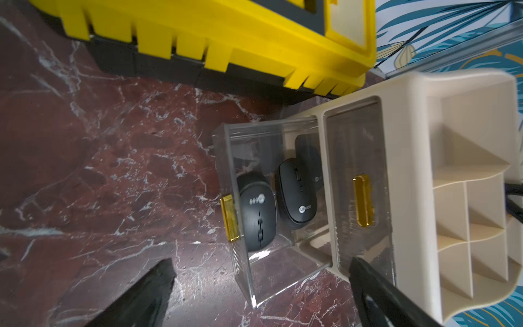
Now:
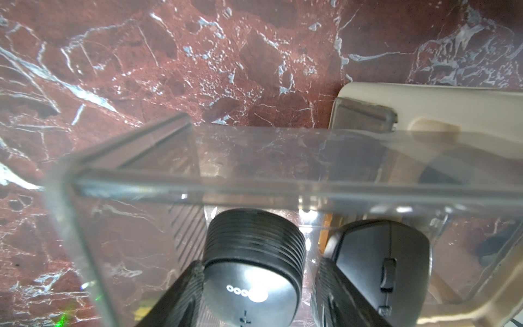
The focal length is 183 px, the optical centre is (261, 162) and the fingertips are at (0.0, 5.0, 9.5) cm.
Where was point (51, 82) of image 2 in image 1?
[5, 234]
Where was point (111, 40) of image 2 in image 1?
[57, 190]
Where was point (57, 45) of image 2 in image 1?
[12, 207]
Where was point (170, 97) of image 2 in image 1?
[106, 207]
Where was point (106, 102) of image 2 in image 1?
[54, 230]
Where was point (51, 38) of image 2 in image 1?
[7, 205]
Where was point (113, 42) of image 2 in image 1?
[59, 190]
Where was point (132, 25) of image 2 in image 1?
[72, 176]
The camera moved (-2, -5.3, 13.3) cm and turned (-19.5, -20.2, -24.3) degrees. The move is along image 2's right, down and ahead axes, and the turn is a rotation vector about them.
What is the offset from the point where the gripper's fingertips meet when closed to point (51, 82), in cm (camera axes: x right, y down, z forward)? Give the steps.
Match in image 1: (5, 234)
Lens distortion: small
Corrected for the turn = (5, 234) rotated by (19.5, 20.2, 24.3) degrees = (140, 91)
Parallax in x = 140 − 51 = 89 px
Pixels from centre = 140 − 261 = -121 px
Depth = (focal length × move right − pixels from centre × move ahead) / parallax = (183 × (-2) − (-121) × 13.3) / 89 = (-366 − (-1609.3)) / 89 = 1243.3 / 89 = 14.0 cm
Right of the camera ≈ -16.0 cm
Down from the camera ≈ -5.8 cm
From the fingertips = (right, down, depth) − fingertips = (-16.0, -5.8, 14.0) − (0.0, 5.0, 9.5) = (-16.0, -10.8, 4.5) cm
If I closed now, would that point be between the fingertips? no
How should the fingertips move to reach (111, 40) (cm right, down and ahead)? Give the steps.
Match in image 1: (57, 190)
Lens distortion: small
Corrected for the turn = (57, 190) rotated by (19.5, 20.2, 24.3) degrees = (171, 70)
Parallax in x = 171 − 111 = 60 px
Pixels from centre = 171 − 261 = -90 px
Depth = (focal length × move right − pixels from centre × move ahead) / parallax = (183 × (-2) − (-90) × 13.3) / 60 = (-366 − (-1197)) / 60 = 831 / 60 = 13.8 cm
Right of the camera ≈ -11.3 cm
Down from the camera ≈ -8.6 cm
From the fingertips = (right, down, depth) − fingertips = (-11.3, -8.6, 13.8) − (0.0, 5.0, 9.5) = (-11.3, -13.6, 4.3) cm
If I closed now, would that point be between the fingertips? no
